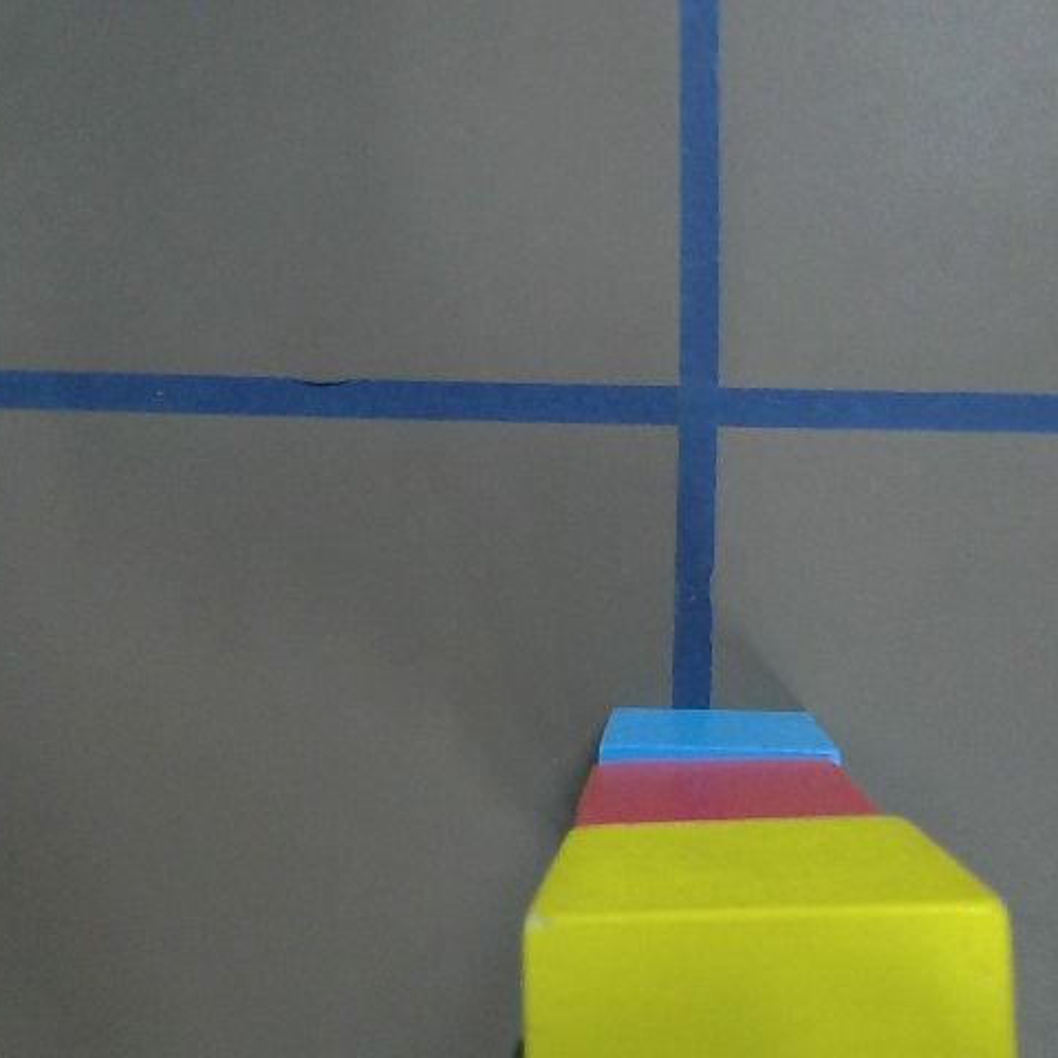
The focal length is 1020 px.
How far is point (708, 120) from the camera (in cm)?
26.1
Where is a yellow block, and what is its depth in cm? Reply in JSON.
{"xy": [750, 937], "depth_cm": 11.6}
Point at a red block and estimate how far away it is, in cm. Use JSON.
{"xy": [653, 792], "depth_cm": 18.2}
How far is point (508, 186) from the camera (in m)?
0.262
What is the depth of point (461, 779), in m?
0.261
